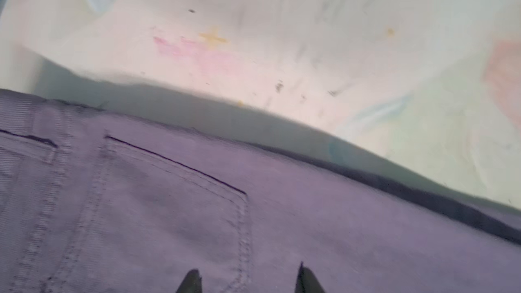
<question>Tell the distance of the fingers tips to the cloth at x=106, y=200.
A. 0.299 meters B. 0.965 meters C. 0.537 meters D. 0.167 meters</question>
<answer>D</answer>
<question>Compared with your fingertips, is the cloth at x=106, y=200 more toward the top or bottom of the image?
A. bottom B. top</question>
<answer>B</answer>
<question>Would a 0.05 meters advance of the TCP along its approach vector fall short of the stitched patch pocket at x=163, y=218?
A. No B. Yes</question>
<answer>B</answer>
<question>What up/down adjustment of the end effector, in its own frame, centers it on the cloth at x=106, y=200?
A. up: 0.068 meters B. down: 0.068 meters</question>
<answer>B</answer>
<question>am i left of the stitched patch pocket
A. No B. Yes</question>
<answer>A</answer>
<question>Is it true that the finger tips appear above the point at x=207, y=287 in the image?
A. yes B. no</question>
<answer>A</answer>
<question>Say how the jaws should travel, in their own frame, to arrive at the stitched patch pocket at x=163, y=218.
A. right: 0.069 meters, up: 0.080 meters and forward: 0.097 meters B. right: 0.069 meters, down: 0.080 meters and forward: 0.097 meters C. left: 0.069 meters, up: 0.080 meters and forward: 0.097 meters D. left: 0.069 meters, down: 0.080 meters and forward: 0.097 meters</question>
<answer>D</answer>
